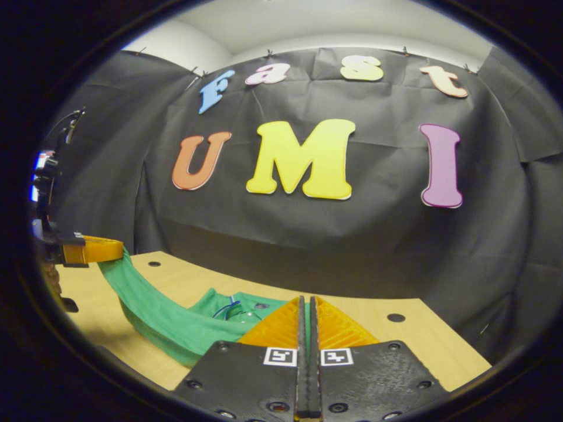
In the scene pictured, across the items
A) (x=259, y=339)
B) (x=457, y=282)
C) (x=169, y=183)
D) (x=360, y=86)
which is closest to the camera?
(x=259, y=339)

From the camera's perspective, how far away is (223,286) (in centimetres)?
56.5

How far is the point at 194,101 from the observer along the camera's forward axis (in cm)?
89.9

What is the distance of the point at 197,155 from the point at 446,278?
1.113m

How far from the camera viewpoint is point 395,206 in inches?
17.82

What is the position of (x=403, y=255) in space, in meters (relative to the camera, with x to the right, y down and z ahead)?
(0.354, 0.151, 0.453)

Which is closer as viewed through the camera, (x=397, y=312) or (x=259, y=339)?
(x=259, y=339)

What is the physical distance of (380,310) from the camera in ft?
1.397

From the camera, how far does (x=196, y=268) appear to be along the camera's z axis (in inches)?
26.73

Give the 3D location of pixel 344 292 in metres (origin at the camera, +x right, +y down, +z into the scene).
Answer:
(0.199, 0.306, 0.536)

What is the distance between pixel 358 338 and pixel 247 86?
109.5cm

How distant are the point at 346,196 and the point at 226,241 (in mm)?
431

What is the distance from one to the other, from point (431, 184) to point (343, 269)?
15.64 inches

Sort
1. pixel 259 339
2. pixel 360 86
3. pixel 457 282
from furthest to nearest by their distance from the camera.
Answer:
pixel 360 86
pixel 457 282
pixel 259 339

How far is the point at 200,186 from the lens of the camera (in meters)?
0.709

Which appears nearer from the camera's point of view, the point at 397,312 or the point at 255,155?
the point at 397,312

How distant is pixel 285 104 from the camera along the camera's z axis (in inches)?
25.51

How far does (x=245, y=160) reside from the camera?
660mm

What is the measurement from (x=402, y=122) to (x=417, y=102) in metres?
0.166

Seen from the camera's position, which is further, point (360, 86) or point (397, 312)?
point (360, 86)

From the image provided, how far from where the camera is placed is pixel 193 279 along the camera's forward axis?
578 mm

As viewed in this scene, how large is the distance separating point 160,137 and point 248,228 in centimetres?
92.6

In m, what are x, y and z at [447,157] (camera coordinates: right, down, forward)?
(0.493, -0.196, 0.381)
